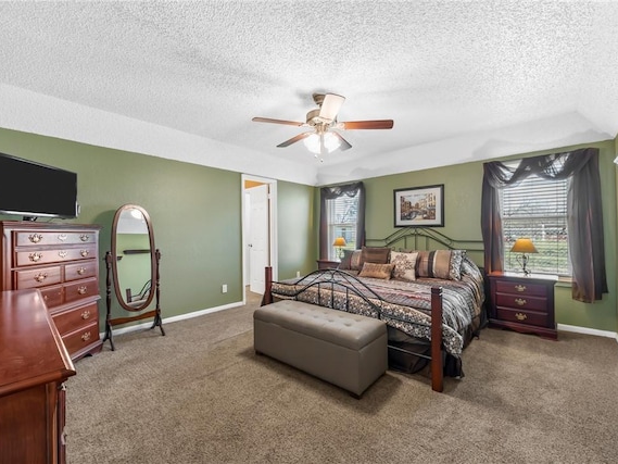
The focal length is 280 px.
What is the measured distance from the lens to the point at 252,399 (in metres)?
2.19

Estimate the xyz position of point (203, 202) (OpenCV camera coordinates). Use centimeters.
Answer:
(-168, -47, 454)

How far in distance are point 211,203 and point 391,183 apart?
317 cm

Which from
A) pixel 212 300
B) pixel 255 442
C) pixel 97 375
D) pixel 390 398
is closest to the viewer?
pixel 255 442

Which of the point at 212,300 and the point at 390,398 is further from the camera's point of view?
the point at 212,300

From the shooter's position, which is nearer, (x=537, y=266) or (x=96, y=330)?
(x=96, y=330)

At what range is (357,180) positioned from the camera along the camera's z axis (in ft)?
18.2

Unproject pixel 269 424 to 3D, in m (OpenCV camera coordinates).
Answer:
(-0.26, 1.31, 1.92)

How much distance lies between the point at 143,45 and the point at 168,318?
3390 mm

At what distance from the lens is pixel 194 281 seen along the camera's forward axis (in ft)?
14.5

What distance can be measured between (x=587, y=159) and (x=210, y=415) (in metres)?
4.74

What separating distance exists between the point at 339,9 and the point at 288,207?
410cm

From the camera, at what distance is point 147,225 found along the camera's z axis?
3786 millimetres

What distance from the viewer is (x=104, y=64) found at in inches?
100

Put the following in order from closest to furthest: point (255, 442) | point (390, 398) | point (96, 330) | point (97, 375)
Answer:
point (255, 442), point (390, 398), point (97, 375), point (96, 330)

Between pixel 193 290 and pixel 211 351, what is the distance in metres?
1.55

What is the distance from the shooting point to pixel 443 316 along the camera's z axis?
7.90ft

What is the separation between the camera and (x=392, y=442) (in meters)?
1.72

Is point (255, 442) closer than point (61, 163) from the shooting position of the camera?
Yes

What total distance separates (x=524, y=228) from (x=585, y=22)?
2649 mm

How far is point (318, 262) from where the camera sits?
5.59 metres

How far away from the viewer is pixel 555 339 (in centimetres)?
320

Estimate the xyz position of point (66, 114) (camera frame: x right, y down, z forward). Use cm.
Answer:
(-275, -133, 326)
